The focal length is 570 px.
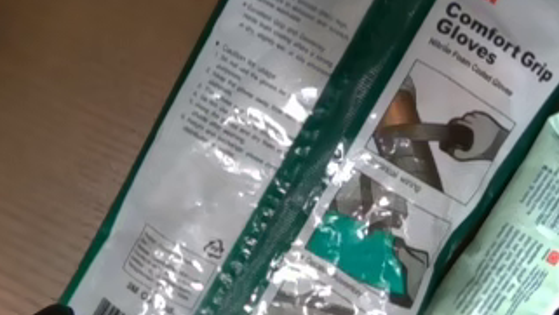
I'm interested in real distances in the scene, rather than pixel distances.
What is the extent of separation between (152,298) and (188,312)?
0.053 feet

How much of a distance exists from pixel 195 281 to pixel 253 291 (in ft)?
0.078

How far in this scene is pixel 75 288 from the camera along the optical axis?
246 millimetres

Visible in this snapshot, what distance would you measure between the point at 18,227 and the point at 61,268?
0.086 ft

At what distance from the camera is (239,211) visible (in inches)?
8.98

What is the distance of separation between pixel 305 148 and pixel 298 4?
0.183 ft

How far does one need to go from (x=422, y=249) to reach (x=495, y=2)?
0.324 ft

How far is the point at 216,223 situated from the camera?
0.230 metres

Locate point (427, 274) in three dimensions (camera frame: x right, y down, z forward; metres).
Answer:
(0.059, 0.046, 0.223)

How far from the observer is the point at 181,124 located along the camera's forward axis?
8.99 inches

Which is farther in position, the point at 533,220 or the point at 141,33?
the point at 141,33

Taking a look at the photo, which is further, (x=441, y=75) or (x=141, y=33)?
(x=141, y=33)

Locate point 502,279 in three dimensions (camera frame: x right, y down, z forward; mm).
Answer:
(86, 47, 216)

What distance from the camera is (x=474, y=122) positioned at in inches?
8.34

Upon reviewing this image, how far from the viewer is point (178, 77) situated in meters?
0.237

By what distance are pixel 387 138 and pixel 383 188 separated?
20mm

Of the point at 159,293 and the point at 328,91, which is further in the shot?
the point at 159,293

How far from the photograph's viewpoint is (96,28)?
23.6 cm

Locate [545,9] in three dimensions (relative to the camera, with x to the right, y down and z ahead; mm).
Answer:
(101, -56, 208)

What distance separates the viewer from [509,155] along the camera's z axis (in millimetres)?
214

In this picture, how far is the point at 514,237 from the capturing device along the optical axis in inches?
8.40
